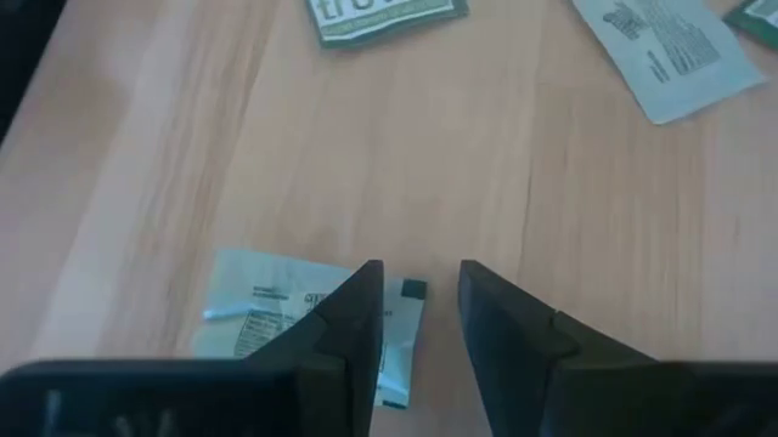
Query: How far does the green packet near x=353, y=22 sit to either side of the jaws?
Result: 2.3 centimetres to the left
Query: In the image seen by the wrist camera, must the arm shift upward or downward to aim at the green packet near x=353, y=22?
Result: Up
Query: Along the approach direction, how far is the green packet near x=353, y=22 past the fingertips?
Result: 5.2 centimetres
